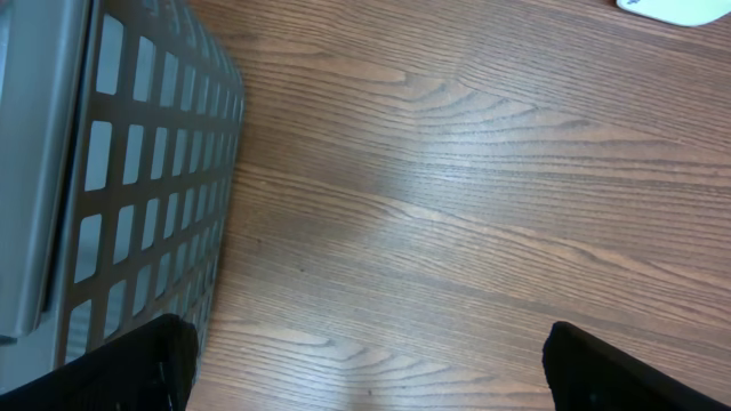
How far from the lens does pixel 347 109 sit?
363 millimetres

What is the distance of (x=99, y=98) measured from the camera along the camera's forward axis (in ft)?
0.409

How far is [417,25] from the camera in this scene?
1.155 ft

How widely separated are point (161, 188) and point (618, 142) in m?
0.400

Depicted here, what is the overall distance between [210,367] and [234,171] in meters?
0.216

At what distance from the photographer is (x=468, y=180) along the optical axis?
1.219ft

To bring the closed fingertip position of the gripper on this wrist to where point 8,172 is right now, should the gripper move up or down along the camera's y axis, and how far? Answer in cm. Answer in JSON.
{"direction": "up", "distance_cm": 4.2}

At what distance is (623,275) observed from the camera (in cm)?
38.4

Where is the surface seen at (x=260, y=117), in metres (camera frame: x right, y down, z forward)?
(-0.105, -0.089, 0.365)

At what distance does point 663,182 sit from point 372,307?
32.1 cm

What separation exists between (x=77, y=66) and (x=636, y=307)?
19.13 inches

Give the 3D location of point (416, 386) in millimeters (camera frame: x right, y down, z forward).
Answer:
(53, 196, 404)

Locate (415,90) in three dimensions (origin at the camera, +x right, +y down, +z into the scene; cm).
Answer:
(4.6, -11.3, 36.0)

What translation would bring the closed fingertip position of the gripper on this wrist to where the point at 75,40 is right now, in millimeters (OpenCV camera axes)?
(-76, -77, 1)

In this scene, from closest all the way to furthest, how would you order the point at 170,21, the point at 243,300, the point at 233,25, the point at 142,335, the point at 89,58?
the point at 142,335, the point at 89,58, the point at 170,21, the point at 233,25, the point at 243,300

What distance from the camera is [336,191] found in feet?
1.229

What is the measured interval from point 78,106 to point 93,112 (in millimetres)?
22

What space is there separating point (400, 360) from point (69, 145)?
36.9 centimetres

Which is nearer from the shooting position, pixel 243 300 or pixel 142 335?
pixel 142 335

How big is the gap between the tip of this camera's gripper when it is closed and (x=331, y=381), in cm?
34.9

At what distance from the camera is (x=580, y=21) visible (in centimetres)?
35.0

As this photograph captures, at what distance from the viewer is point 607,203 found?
373 millimetres

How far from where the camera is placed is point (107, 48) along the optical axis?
12.3 cm

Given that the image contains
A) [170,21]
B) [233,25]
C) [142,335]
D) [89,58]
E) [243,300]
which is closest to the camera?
[142,335]

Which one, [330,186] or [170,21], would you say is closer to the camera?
[170,21]

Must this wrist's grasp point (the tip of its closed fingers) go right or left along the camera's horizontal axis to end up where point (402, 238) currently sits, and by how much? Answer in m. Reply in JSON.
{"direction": "right", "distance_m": 0.037}
